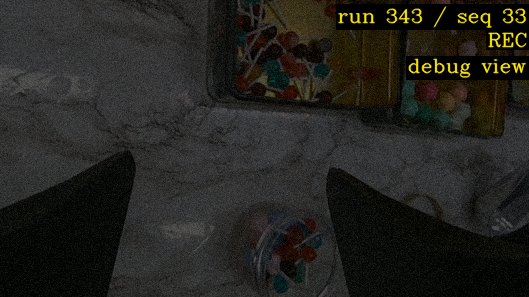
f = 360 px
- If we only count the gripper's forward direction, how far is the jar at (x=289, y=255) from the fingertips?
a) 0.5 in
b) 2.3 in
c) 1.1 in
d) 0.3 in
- c
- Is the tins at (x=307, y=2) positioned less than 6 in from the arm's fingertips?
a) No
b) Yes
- a
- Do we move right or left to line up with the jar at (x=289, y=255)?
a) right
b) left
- a
